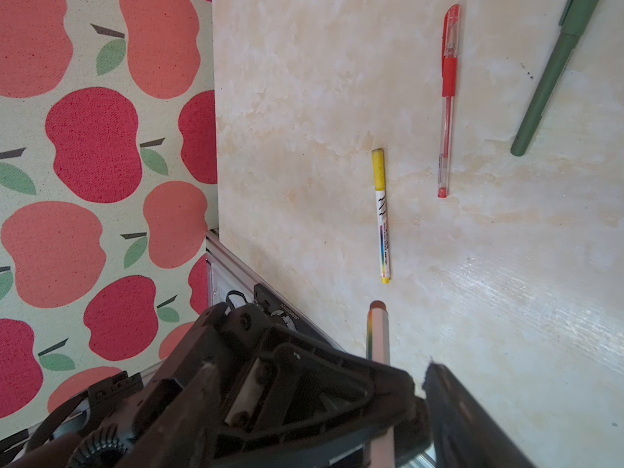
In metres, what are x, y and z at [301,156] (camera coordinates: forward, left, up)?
(0.438, 0.013, 0.102)

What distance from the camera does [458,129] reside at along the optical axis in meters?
0.275

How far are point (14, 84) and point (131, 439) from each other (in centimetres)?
55.1

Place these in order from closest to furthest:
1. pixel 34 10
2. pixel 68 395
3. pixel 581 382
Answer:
pixel 581 382 < pixel 34 10 < pixel 68 395

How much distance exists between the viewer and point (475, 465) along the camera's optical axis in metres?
0.080

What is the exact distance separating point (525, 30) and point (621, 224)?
0.143 metres

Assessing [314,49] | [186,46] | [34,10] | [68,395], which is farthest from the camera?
[68,395]

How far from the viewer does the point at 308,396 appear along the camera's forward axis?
0.146 metres

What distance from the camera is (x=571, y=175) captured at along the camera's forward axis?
225 millimetres

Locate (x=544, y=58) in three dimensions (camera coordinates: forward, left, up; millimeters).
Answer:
(218, -168, 118)

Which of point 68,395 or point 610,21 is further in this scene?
point 68,395

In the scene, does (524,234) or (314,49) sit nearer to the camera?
(524,234)

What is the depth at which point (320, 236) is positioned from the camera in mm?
444

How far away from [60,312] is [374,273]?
585mm

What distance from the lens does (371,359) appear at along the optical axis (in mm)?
150

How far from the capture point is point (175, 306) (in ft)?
2.553

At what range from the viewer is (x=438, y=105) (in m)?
0.283

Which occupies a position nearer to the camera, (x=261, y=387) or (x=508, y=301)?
(x=261, y=387)

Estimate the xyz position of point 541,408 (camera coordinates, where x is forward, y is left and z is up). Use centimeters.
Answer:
(28.2, -19.4, -13.6)

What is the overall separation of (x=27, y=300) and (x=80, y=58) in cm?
38.5

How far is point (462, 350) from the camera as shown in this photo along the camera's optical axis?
0.323 metres

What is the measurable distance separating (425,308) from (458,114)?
18.4 centimetres

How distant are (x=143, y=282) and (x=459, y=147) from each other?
664 mm
